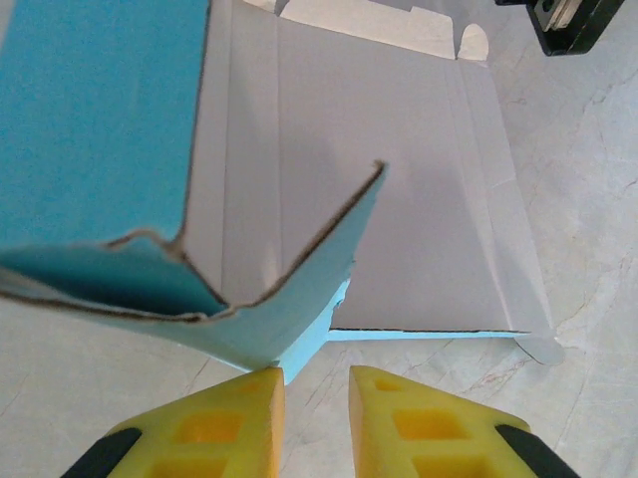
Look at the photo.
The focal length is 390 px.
the spot at (433, 128) vs the spot at (274, 130) depth delta: 0.041m
the table at pixel (589, 219) depth: 0.272m
the spot at (103, 394) camera distance: 0.152m
depth at the spot at (541, 74): 0.305m
the spot at (429, 35) or the spot at (260, 423) nearer camera: the spot at (260, 423)
